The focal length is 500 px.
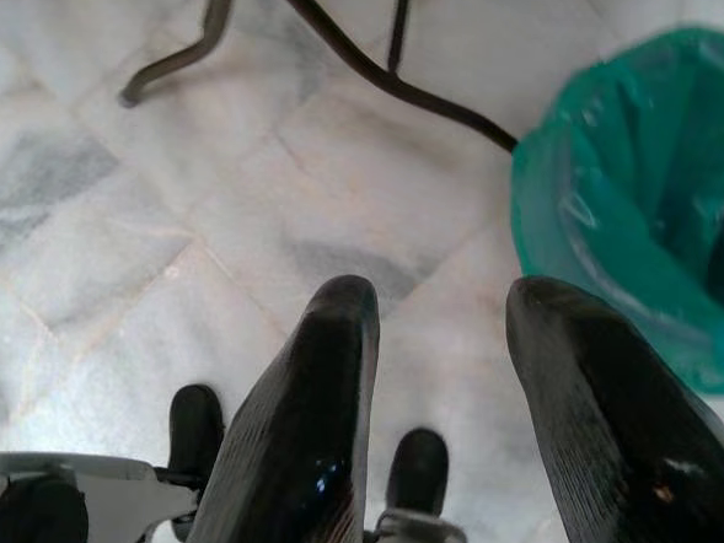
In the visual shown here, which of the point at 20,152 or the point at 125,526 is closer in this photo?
the point at 125,526

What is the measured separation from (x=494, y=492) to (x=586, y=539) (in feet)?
2.028

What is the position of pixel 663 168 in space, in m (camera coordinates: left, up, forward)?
(-0.290, 0.099, 0.464)

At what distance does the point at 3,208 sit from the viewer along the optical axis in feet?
2.551

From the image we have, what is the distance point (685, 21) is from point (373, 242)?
60.0cm

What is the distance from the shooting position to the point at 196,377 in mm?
683

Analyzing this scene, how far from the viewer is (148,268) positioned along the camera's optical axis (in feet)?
2.375

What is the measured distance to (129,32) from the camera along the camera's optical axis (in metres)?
0.836

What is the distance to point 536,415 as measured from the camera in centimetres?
8.8

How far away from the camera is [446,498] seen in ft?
2.059

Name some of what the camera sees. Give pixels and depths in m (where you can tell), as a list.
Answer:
- pale marble floor (166, 154): 0.761 m
- green bag (644, 204)

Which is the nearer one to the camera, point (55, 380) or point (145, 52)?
point (55, 380)

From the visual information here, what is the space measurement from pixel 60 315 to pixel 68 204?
0.171 meters

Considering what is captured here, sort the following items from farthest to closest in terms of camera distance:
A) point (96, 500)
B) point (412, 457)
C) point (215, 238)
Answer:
point (215, 238)
point (412, 457)
point (96, 500)

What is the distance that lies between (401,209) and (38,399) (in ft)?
1.888

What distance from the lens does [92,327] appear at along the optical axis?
28.19 inches

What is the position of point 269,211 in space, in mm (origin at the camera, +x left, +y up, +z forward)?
(134, 87, 721)

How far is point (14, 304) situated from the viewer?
740 millimetres
